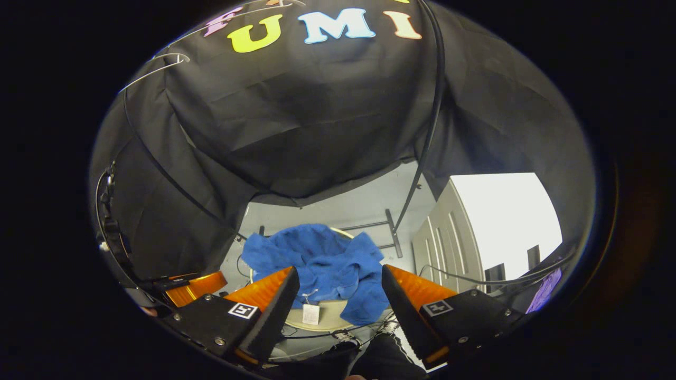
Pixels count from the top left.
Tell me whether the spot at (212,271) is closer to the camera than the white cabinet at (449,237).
nope
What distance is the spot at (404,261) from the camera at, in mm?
around 789 mm
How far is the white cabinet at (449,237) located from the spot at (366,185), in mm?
around 797 mm
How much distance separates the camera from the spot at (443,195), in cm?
around 46 cm
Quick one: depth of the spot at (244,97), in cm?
around 61 cm
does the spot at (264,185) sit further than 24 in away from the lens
yep
